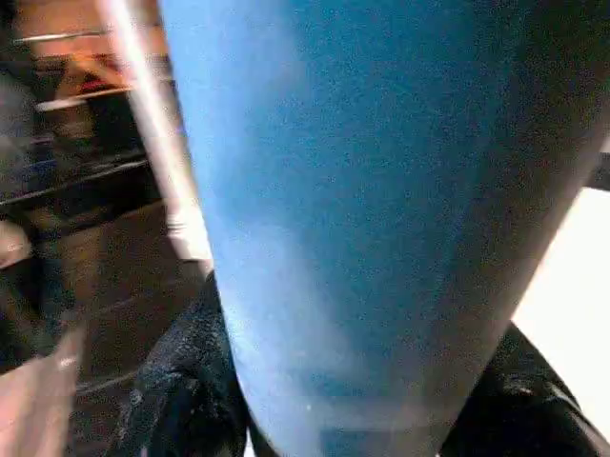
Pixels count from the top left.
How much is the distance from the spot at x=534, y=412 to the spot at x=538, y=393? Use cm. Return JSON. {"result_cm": 0.3}
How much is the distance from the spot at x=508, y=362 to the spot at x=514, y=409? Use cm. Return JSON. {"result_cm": 0.8}
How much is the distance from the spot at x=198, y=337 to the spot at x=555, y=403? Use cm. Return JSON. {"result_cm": 6.3}
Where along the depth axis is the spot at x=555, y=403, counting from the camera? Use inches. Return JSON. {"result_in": 2.4}
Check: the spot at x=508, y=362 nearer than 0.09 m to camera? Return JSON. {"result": true}
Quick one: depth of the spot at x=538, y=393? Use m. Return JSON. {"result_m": 0.063}
